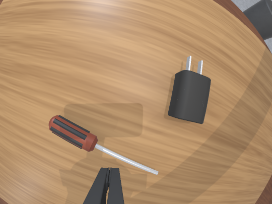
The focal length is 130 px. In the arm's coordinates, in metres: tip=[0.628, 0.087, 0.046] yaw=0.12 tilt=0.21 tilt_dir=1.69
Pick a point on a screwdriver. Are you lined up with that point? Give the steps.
Screwdriver: at (85, 139)
Spot straight below the gripper: (112, 157)
Error right in the picture ≈ -0.021 m
Error up in the picture ≈ 0.024 m
Picture right, in the arm's axes = (cos(yaw), sin(yaw)) = (cos(0.12), sin(0.12)) = (0.993, 0.120)
Picture up, in the arm's axes = (-sin(yaw), cos(yaw)) = (-0.120, 0.993)
Move = error right · picture right + error up · picture up = -0.021 · (0.993, 0.120) + 0.024 · (-0.120, 0.993) = (-0.024, 0.021) m
New position = tip + move = (0.628, 0.087) + (-0.024, 0.021) = (0.604, 0.108) m
Distance to move = √((-0.024)² + 0.021²) = 0.032 m
Lined up (within 0.02 m)? 0.032 ≥ 0.02, so no
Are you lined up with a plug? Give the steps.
Plug: at (189, 94)
Spot straight below the gripper: (112, 157)
Error right in the picture ≈ 0.063 m
Error up in the picture ≈ 0.063 m
Picture right, in the arm's axes = (cos(yaw), sin(yaw)) = (cos(0.12), sin(0.12)) = (0.993, 0.120)
Picture up, in the arm's axes = (-sin(yaw), cos(yaw)) = (-0.120, 0.993)
Move = error right · picture right + error up · picture up = 0.063 · (0.993, 0.120) + 0.063 · (-0.120, 0.993) = (0.055, 0.070) m
New position = tip + move = (0.628, 0.087) + (0.055, 0.070) = (0.683, 0.157) m
Distance to move = √(0.055² + 0.070²) = 0.089 m
Lined up (within 0.02 m)? 0.089 ≥ 0.02, so no
